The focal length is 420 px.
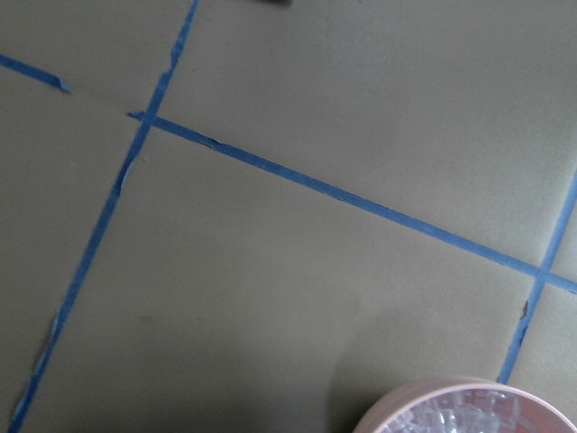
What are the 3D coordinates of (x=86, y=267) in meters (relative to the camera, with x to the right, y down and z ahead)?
(-0.184, 0.047, 0.377)

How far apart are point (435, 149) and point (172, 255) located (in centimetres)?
26.7

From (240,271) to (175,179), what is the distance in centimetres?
10.3

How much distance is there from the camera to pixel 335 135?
393 millimetres

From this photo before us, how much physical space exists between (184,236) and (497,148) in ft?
1.015

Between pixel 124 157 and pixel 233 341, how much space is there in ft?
0.644

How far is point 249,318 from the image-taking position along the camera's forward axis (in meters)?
0.385

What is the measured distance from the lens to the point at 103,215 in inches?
14.92

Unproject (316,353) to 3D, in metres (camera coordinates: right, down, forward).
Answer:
(0.026, 0.129, 0.389)

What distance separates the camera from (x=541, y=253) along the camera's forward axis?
1.323 feet

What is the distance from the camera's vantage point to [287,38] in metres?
0.393

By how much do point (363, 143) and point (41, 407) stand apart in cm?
37.9

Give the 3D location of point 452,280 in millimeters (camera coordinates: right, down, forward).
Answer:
(155, 63, 397)

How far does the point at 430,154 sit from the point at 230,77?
0.203 meters

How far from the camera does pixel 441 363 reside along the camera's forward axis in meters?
0.395

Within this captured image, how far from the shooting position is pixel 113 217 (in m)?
0.379

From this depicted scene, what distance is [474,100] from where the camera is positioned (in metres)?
0.402

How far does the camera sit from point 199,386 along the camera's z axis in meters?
0.382
